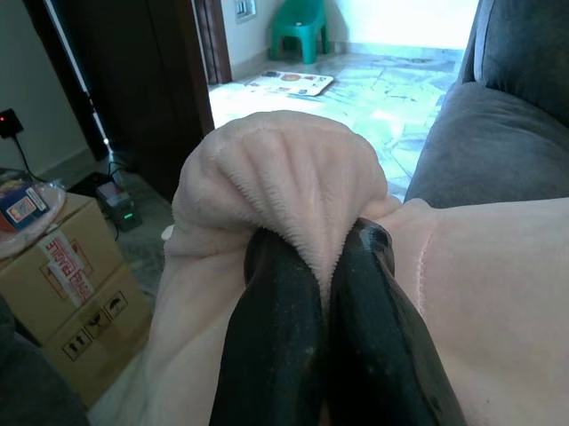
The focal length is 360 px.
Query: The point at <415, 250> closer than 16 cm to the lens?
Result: Yes.
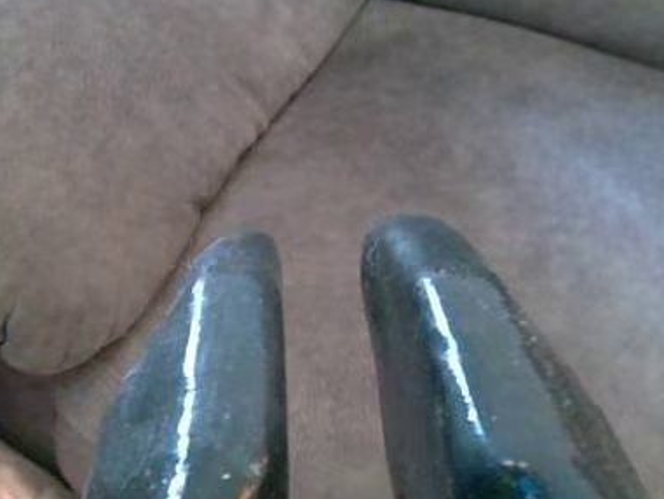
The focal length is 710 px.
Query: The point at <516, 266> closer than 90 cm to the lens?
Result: Yes.
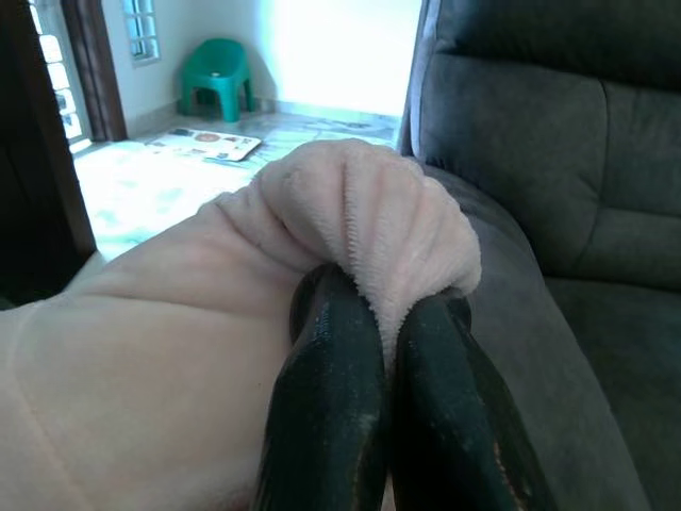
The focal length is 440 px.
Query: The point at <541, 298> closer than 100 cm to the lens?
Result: Yes.
